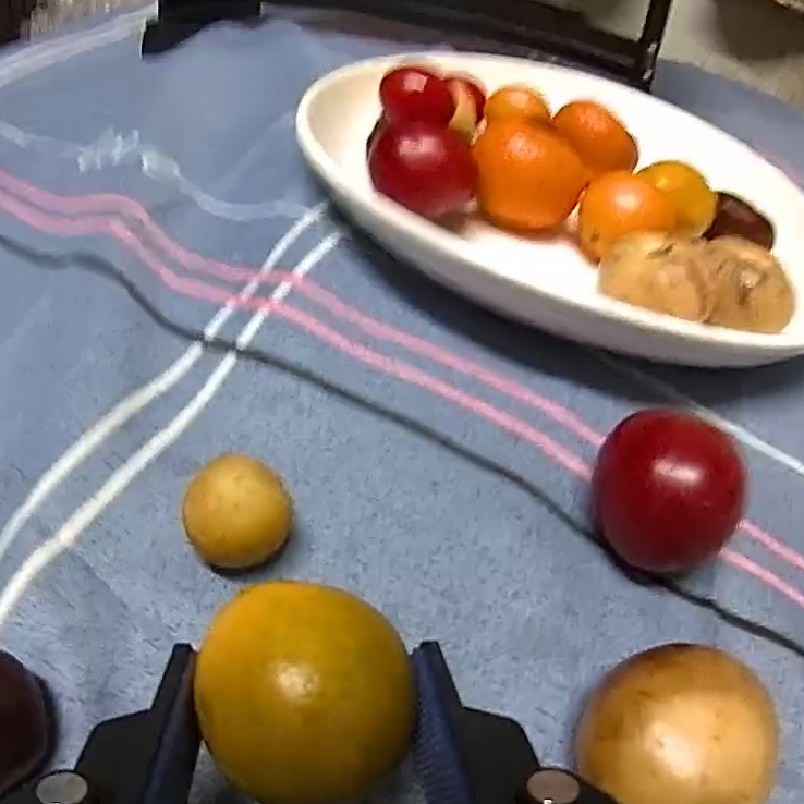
Comparing the real sizes of the small yellow fruit seen at x=238, y=512 and the larger yellow-green orange seen at x=304, y=684, the larger is the larger yellow-green orange.
the depth move for the white plate seen at x=534, y=281 to reach the larger yellow-green orange seen at x=304, y=684, relative to the camera, is closer
the depth move for the small yellow fruit seen at x=238, y=512 to reach the larger yellow-green orange seen at x=304, y=684, relative to the camera, is closer
Horizontal move in the image needed to bring the small yellow fruit seen at x=238, y=512 to the white plate seen at x=534, y=281: right.
To place the white plate seen at x=534, y=281 at the larger yellow-green orange seen at x=304, y=684, the robot would have to move it horizontally to the left in the image.
For the white plate seen at x=534, y=281 versus the small yellow fruit seen at x=238, y=512 in the camera frame, the vertical direction is up.
